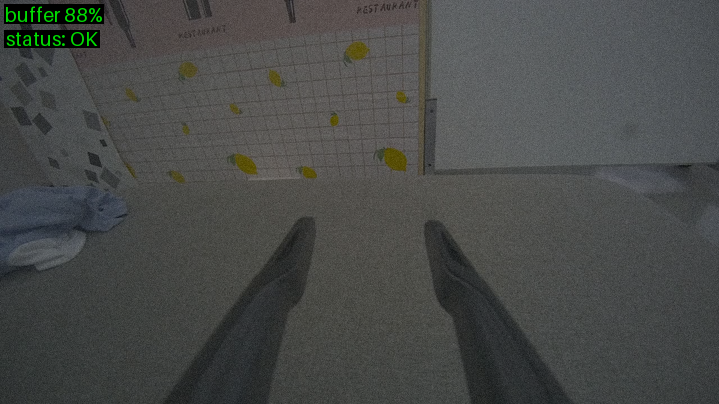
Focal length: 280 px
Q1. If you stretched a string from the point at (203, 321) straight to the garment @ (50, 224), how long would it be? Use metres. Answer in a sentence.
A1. The vector from the point at (203, 321) to the garment @ (50, 224) has a length of 0.311 metres.

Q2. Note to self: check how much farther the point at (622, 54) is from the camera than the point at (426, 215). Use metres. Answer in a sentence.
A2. From the camera, the point at (622, 54) is more distant than the point at (426, 215) by 0.525 metres.

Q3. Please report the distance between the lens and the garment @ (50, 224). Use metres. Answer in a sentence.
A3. Looking through the camera, the garment @ (50, 224) is about 0.361 metres away.

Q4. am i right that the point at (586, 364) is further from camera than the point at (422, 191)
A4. no

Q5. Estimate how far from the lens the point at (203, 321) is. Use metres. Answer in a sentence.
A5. The estimated depth of the point at (203, 321) from the camera is 0.256 metres.

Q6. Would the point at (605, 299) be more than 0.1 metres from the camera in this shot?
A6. yes

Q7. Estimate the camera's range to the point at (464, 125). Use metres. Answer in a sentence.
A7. From the lens, the point at (464, 125) is about 1.083 metres away.

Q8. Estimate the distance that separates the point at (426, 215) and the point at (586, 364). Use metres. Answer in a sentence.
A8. The direct distance between the point at (426, 215) and the point at (586, 364) works out to 0.215 metres.

